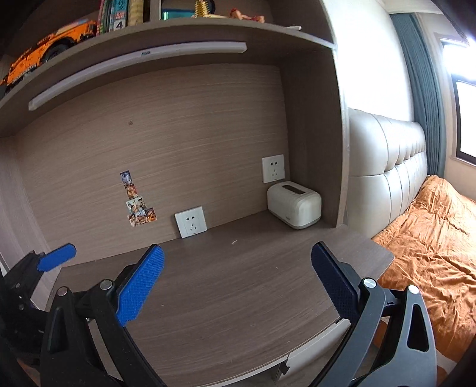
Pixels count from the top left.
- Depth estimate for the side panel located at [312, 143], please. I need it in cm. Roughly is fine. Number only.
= 48
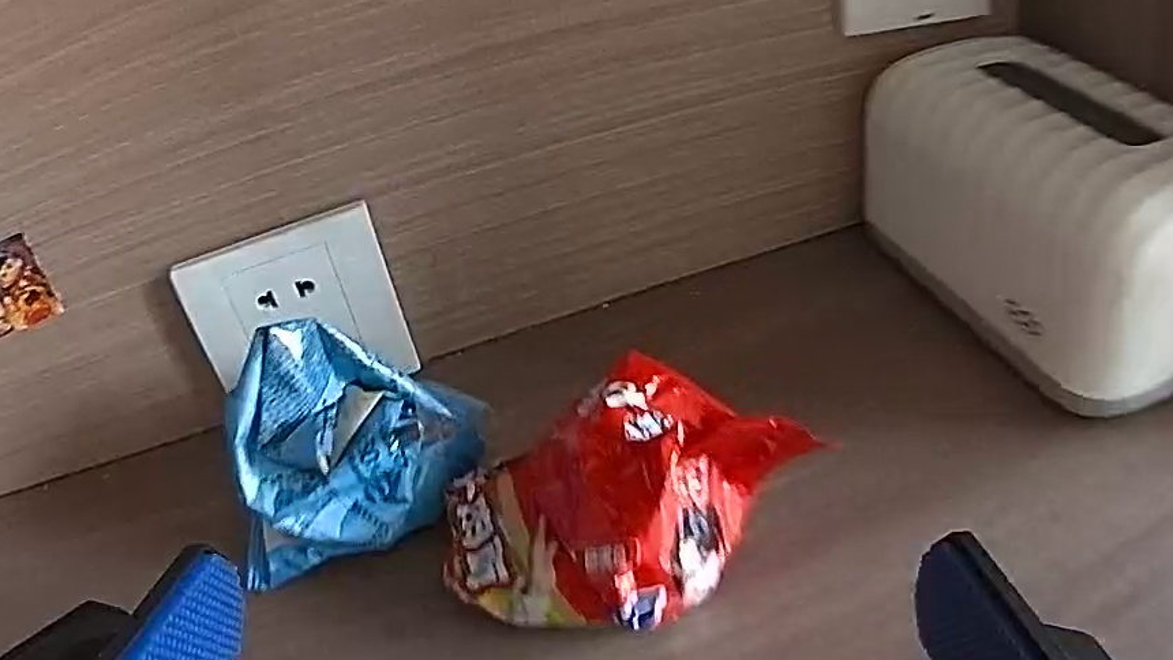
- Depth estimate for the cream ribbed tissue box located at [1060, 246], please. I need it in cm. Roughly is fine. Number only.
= 25
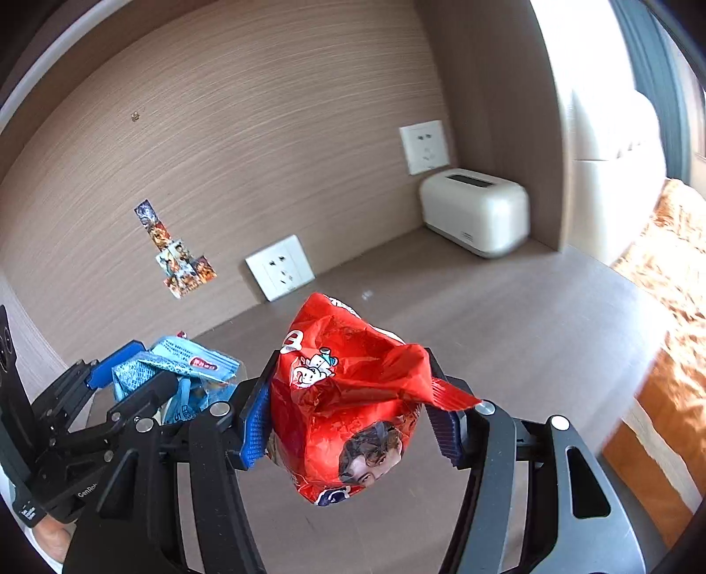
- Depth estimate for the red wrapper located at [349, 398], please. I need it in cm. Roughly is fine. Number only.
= 8
